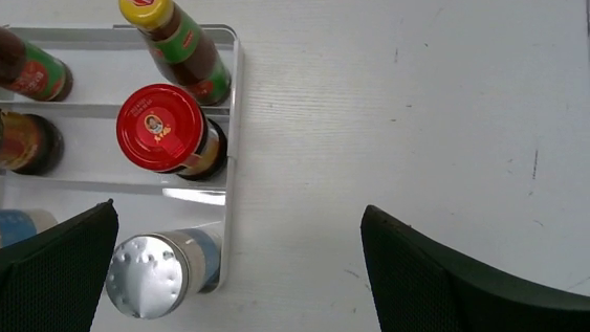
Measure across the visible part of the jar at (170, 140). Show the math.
Real span ≈ 6.3 cm
Endpoints: (163, 172), (183, 90)
Apparent span = √((183 − 163)² + (172 − 90)²) = 84 px
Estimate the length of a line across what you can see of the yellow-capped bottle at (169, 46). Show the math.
Real span ≈ 4.2 cm
Endpoints: (154, 59), (196, 23)
Apparent span = √((196 − 154)² + (59 − 23)²) = 55 px
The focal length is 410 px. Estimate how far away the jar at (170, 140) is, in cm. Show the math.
Distance from the camera = focal length × real span ÷ apparent span = 410 × 6.3 ÷ 84 = 30.8 cm
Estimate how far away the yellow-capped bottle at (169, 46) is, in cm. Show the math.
Distance from the camera = focal length × real span ÷ apparent span = 410 × 4.2 ÷ 55 = 31.3 cm
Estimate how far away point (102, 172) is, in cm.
44.9
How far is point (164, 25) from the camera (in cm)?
27.0
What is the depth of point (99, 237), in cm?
13.4
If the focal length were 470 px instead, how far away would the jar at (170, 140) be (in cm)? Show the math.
Distance from the camera = focal length × real span ÷ apparent span = 470 × 6.3 ÷ 84 = 35.2 cm
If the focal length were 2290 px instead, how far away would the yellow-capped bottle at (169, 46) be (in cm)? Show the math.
Distance from the camera = focal length × real span ÷ apparent span = 2290 × 4.2 ÷ 55 = 174.9 cm
